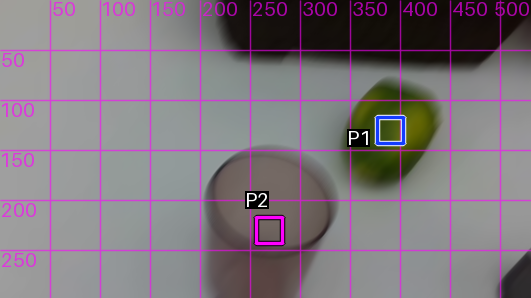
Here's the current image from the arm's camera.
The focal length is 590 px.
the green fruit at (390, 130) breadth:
5.9 cm
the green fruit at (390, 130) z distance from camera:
42.8 cm
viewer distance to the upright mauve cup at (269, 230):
38.6 cm
